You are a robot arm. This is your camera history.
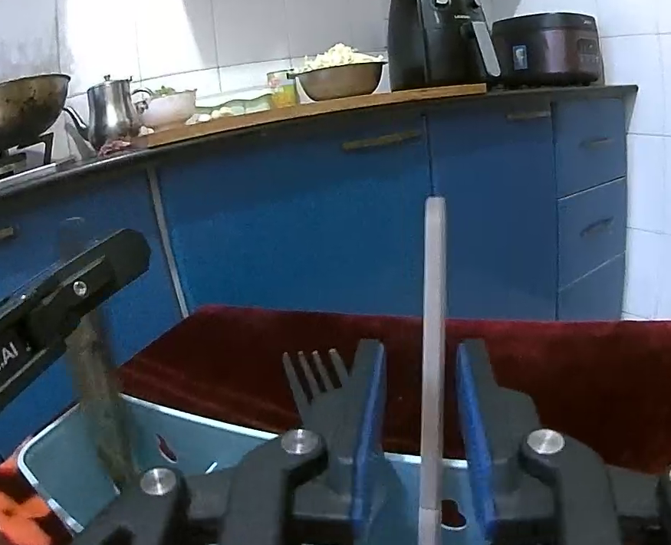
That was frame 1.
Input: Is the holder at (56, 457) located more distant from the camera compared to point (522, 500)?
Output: Yes.
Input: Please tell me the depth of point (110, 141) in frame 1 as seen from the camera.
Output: ~89.1 cm.
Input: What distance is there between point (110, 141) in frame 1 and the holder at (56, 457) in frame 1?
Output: ~88.3 cm.
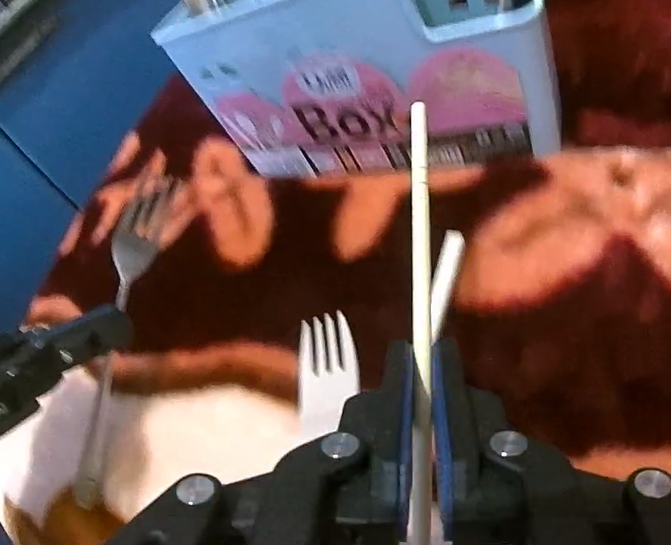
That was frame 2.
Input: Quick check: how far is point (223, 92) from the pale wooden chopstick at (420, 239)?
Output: ~15.6 cm.
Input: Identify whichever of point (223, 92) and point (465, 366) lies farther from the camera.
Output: Point (223, 92).
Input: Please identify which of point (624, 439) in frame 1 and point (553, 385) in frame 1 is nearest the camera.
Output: Point (624, 439) in frame 1.
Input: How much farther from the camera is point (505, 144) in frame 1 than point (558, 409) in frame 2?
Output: 75.2 cm.
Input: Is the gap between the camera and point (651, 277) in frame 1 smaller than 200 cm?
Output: Yes.
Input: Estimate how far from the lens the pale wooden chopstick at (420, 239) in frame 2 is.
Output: ~13.1 cm.
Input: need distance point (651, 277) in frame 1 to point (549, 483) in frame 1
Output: ~147.4 cm.
